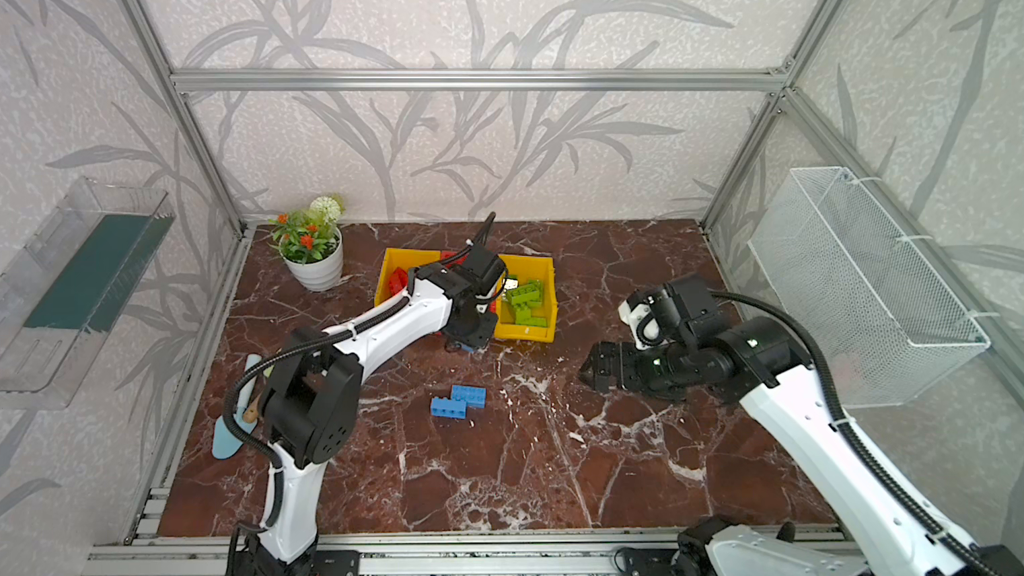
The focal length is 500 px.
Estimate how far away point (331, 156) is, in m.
1.12
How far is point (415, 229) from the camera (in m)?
1.22
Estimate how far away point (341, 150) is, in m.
1.11
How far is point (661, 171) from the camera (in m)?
1.17
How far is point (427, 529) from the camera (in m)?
0.80
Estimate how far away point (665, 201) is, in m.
1.24
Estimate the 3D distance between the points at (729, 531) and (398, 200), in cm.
91.5
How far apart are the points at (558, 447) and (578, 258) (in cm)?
45.7
